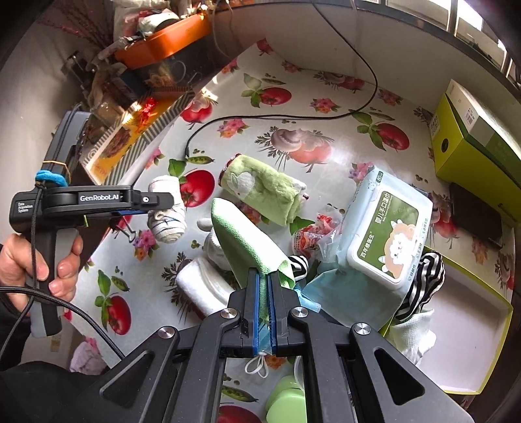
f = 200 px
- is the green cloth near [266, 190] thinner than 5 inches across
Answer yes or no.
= Yes
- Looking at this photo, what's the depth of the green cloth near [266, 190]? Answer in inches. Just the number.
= 10
